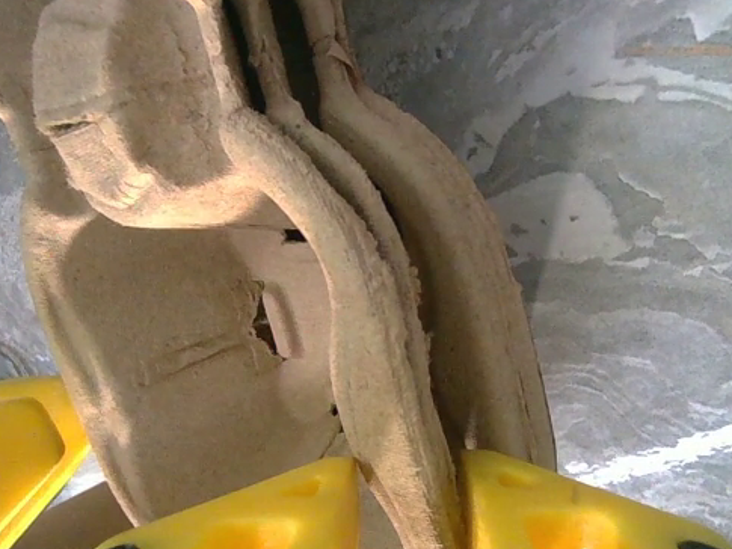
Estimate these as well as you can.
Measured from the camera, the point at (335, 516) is 0.072 m away.
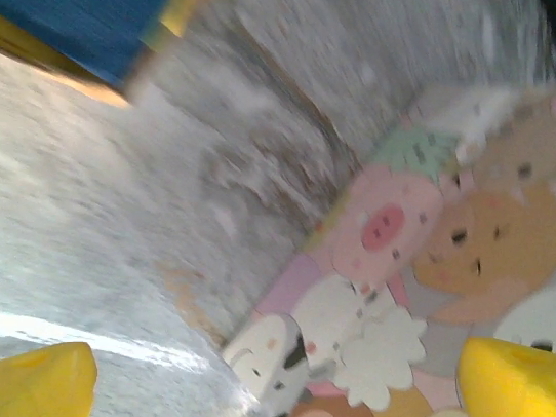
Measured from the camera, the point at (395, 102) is 0.250 m away.
